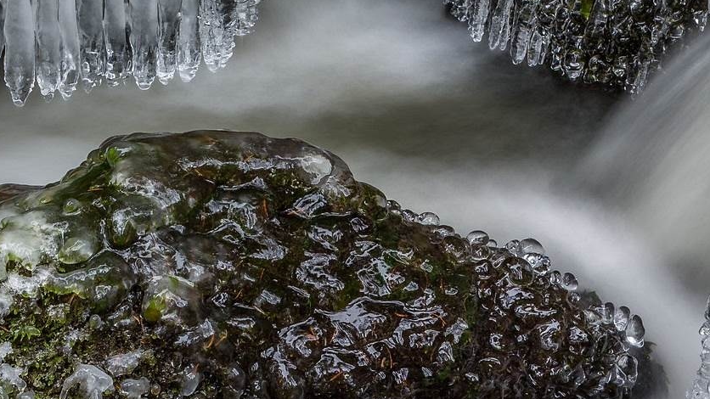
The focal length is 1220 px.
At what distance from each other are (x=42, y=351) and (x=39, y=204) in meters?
0.48

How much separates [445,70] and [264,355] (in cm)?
278

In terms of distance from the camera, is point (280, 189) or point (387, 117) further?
point (387, 117)

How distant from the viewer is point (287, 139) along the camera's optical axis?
12.5 feet

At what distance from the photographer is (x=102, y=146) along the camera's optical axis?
3743 millimetres

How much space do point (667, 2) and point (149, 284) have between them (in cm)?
285

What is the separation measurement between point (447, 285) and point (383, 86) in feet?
7.62

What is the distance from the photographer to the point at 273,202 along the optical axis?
3668 millimetres

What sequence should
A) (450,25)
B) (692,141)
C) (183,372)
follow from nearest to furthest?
(183,372), (692,141), (450,25)

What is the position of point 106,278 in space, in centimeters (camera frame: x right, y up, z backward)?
(-69, -22, -335)

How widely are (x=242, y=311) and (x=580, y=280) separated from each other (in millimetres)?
1649

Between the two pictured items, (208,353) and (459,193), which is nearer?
(208,353)

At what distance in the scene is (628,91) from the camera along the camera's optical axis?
213 inches

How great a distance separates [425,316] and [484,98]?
7.50 feet

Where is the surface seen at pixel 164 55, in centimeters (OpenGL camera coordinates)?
(-88, 66, -555)

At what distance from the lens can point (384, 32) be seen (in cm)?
626

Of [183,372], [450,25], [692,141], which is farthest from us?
[450,25]

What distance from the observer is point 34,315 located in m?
3.28

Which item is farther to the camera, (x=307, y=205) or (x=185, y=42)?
(x=185, y=42)

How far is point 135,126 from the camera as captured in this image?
5.42m

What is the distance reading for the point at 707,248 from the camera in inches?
182

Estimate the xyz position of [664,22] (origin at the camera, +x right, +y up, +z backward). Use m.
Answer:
(1.30, 0.75, -5.27)

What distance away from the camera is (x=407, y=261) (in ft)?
12.0
